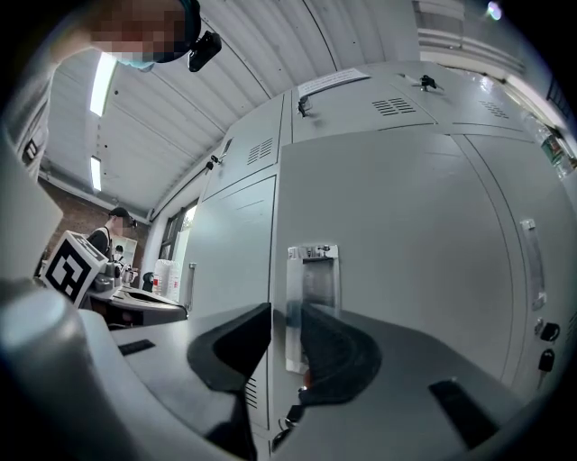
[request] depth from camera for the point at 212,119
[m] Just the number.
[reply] 1.140
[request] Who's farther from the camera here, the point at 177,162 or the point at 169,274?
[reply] point at 177,162
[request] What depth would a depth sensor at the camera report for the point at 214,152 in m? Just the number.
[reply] 1.370
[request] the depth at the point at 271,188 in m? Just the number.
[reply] 0.215
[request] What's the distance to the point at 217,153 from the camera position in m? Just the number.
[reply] 0.422
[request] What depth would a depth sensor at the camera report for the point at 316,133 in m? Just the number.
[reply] 0.212
